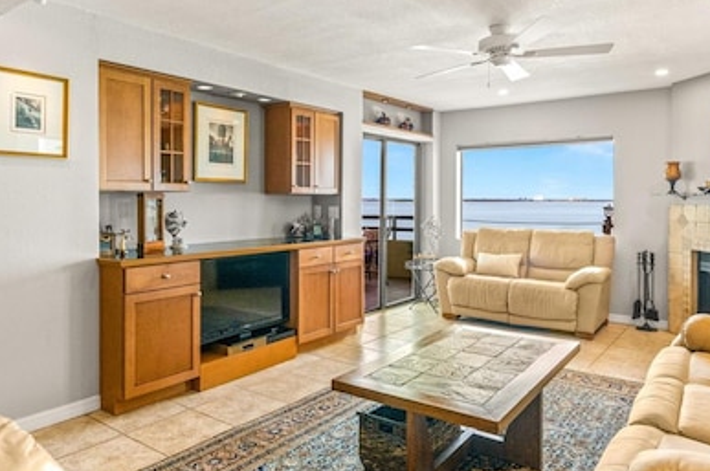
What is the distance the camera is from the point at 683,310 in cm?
541

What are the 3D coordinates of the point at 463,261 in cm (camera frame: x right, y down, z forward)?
(122, 28, 622)

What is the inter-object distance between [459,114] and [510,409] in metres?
5.46

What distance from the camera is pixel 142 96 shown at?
11.9 feet

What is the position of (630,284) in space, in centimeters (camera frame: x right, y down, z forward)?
(296, 52, 600)

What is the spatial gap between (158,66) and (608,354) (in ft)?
14.0

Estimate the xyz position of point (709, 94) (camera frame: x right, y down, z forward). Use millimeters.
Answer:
(3296, -1327, 5109)

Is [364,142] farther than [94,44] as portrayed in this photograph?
Yes

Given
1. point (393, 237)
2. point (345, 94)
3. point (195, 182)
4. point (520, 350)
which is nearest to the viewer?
point (520, 350)

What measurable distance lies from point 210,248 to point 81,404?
4.45ft

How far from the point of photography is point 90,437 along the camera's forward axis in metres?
3.03

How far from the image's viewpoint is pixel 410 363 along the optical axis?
274 cm

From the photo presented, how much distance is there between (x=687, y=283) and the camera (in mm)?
5404

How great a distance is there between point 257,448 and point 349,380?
775 millimetres

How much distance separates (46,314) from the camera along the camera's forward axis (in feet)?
10.4

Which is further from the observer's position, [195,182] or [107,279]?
[195,182]

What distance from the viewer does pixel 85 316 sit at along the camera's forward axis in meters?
3.35

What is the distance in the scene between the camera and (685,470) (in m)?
1.30

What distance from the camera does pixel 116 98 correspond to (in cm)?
350

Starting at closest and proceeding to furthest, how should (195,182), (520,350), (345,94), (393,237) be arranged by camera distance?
(520,350)
(195,182)
(345,94)
(393,237)

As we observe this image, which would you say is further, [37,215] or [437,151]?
[437,151]

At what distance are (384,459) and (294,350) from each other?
83.8 inches

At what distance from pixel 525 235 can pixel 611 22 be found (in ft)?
10.3
